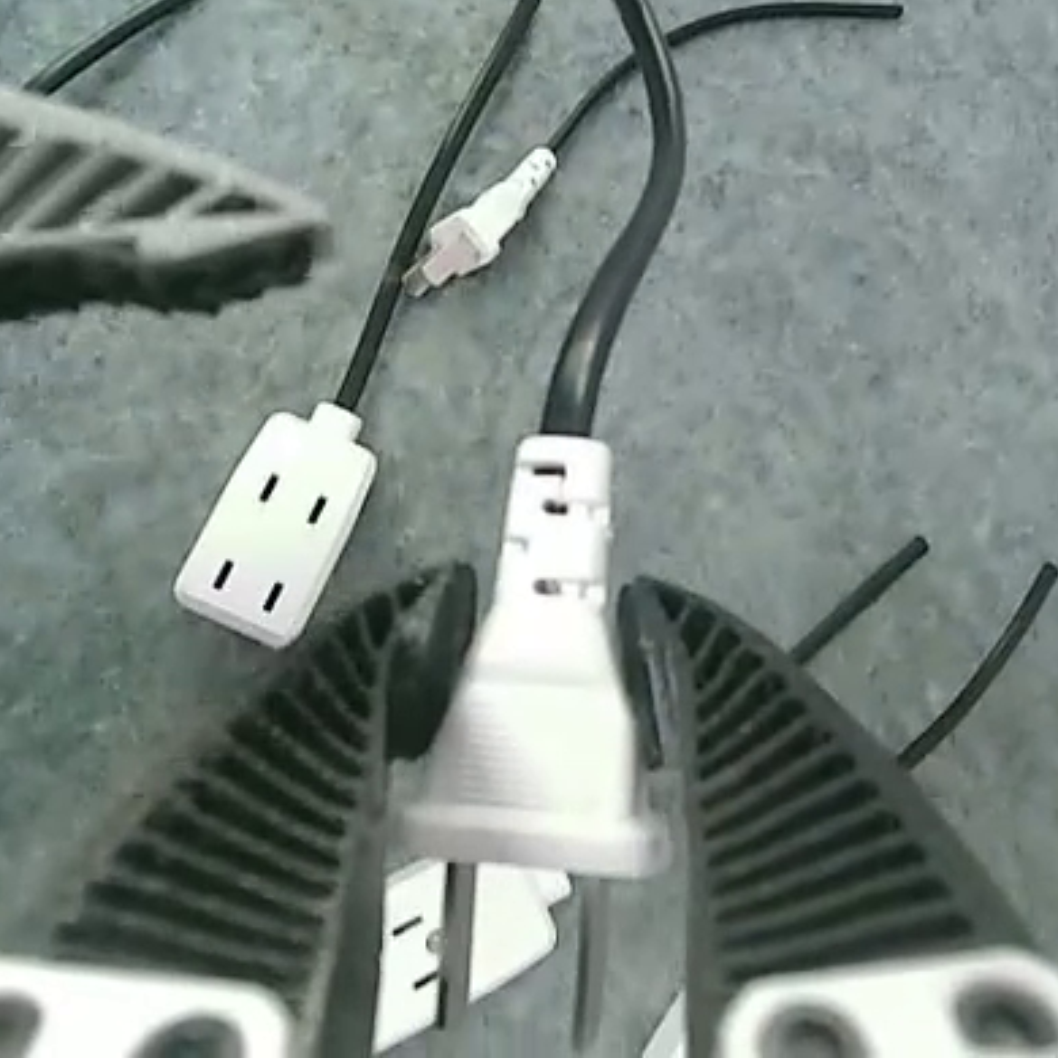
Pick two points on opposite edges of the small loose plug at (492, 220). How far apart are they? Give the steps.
True span ≈ 4.6 cm
Edges: (405, 286), (546, 181)
Apparent span = √((546 − 405)² + (286 − 181)²) = 176 px
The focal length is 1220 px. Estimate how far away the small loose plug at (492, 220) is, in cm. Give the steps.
Depth = focal length × true span / apparent span = 1220 × 4.6 / 176 = 31.9 cm
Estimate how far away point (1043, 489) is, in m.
0.336
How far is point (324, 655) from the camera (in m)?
0.103
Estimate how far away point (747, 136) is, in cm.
34.3
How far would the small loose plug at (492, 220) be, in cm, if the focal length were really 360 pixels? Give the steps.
Depth = focal length × true span / apparent span = 360 × 4.6 / 176 = 9.4 cm
